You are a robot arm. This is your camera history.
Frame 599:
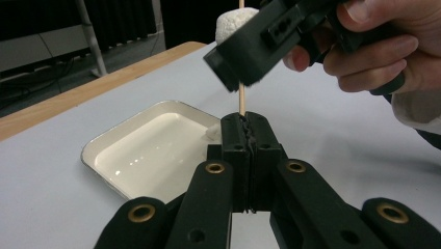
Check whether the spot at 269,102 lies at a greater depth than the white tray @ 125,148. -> Yep
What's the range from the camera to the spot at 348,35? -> 13.3cm
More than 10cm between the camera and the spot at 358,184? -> Yep
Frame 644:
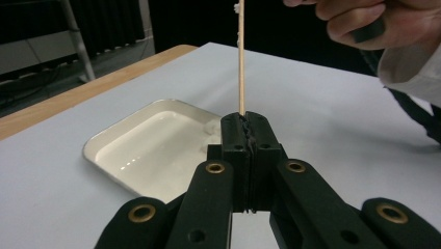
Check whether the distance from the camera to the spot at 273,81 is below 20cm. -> Nope
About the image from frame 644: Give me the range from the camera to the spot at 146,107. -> 32.9cm
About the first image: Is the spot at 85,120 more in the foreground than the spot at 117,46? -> Yep
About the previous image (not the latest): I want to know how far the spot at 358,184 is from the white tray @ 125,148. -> 27.6cm
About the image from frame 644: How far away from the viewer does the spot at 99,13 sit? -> 198.4cm
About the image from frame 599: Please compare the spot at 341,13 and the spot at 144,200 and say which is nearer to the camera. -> The spot at 144,200
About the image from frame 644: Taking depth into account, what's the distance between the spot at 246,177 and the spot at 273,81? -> 39.4cm
